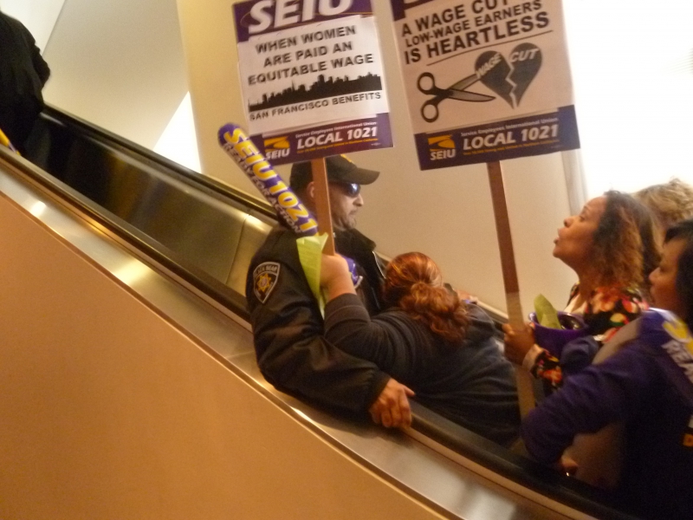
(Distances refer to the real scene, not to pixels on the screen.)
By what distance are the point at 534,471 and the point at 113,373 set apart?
3.68ft

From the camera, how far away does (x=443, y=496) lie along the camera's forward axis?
1.10m

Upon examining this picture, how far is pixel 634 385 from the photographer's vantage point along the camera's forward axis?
1020 millimetres

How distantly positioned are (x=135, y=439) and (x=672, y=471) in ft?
4.15

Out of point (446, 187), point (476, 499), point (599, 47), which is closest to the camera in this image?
point (476, 499)

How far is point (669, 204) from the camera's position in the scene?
72.9 inches

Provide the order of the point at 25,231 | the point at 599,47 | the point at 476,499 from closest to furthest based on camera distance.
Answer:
the point at 476,499, the point at 25,231, the point at 599,47

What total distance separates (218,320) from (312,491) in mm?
518

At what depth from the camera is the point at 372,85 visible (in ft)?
4.22

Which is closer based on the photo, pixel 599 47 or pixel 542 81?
pixel 542 81

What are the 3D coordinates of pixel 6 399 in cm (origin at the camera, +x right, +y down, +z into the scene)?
(-112, 46, 192)

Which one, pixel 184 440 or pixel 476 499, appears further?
pixel 184 440

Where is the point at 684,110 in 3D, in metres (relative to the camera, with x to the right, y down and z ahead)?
(1.32, -0.59, 2.29)

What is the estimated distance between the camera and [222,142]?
50.2 inches

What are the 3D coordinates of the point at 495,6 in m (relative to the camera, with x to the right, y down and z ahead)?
(0.30, -0.52, 1.19)

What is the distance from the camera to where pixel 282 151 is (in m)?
1.32

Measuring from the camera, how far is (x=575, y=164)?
102 inches

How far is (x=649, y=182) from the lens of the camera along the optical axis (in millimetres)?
2406

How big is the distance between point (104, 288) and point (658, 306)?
139cm

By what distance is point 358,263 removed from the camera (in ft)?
5.70

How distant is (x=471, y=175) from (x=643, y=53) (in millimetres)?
895

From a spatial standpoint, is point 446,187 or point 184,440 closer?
point 184,440

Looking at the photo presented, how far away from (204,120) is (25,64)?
3.88 ft
